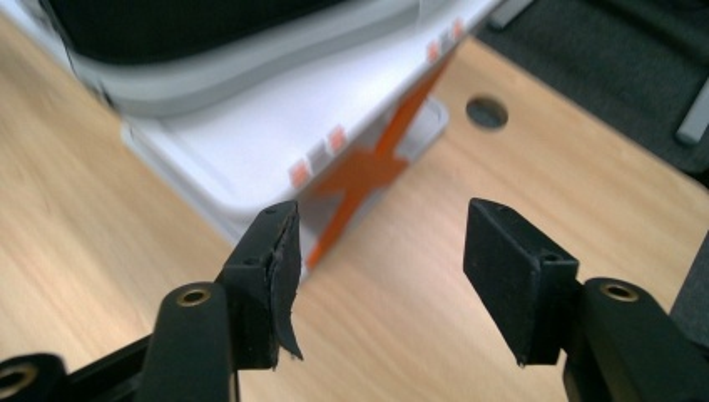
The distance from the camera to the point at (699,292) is 1.047 meters.
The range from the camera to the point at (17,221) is 0.323 meters.
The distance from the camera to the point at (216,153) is 0.177 meters.
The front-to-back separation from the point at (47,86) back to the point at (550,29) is 1.088 meters.
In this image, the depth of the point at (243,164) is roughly 0.174 meters.
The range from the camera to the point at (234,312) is 0.071 meters.
